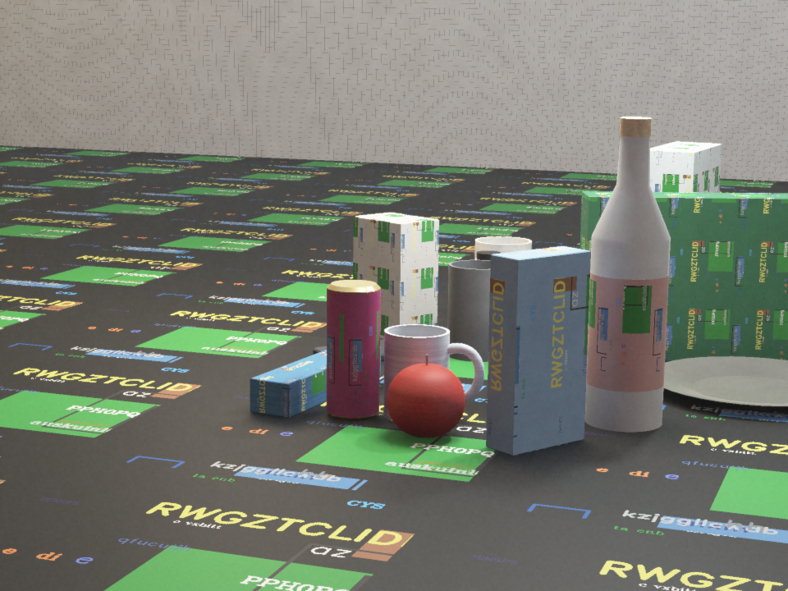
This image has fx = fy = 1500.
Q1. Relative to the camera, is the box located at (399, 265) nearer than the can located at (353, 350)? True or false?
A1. False

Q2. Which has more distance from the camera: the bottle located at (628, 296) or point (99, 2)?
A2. Out of point (99, 2) and the bottle located at (628, 296), the one further from the camera is point (99, 2).

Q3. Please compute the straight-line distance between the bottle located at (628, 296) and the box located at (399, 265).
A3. As the crow flies, the bottle located at (628, 296) to the box located at (399, 265) is 1.5 ft.

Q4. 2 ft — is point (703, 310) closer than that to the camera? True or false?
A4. False

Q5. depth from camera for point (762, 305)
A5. The depth of point (762, 305) is 5.7 ft.

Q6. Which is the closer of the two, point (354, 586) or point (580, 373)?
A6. Of point (354, 586) and point (580, 373), the camera is closer to point (354, 586).

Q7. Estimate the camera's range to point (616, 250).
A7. The camera sees point (616, 250) at a depth of 4.7 ft.

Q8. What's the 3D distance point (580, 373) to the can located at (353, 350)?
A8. A string stretched from point (580, 373) to the can located at (353, 350) would measure 0.7 ft.

